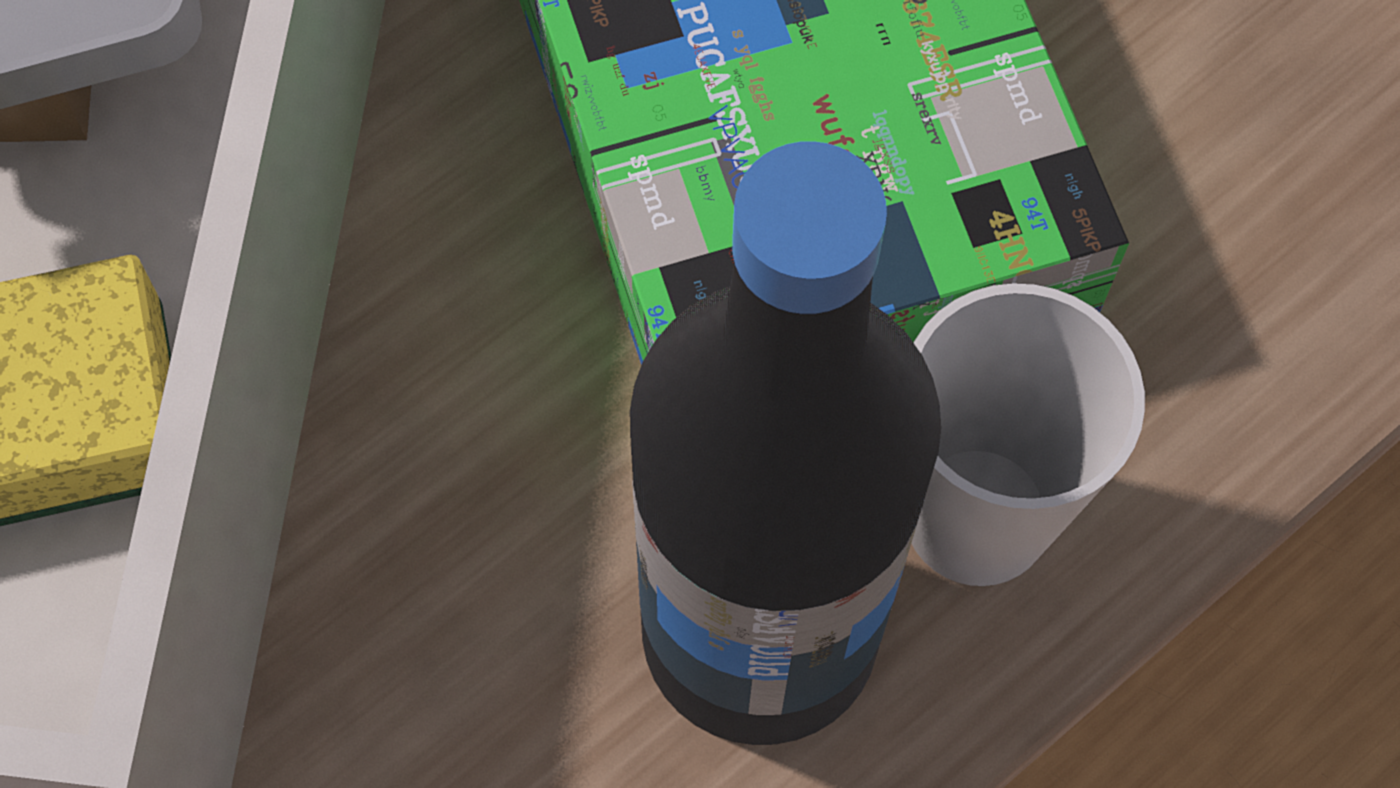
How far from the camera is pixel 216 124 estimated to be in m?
0.788

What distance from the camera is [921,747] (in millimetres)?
712

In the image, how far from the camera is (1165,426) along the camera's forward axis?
753mm

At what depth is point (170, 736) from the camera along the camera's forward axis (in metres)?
0.624

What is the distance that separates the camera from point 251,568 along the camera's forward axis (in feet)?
2.296

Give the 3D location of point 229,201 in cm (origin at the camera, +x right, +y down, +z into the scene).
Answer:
(-13.4, -5.5, 64.7)

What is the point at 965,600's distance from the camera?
28.74 inches

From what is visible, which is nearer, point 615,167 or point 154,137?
point 615,167

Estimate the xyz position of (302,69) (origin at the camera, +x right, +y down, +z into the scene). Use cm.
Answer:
(-12.1, -9.9, 69.3)

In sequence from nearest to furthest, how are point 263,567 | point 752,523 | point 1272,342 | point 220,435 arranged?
1. point 752,523
2. point 220,435
3. point 263,567
4. point 1272,342

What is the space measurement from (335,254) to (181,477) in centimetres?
17.3

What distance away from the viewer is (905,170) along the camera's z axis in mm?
722

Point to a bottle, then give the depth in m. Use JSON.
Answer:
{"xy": [780, 461], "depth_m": 0.513}

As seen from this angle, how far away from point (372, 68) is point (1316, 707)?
917mm

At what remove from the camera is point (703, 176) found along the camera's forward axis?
721 millimetres

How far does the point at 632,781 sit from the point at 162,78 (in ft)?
0.978

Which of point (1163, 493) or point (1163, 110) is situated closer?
point (1163, 493)

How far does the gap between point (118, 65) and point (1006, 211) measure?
28.7 centimetres
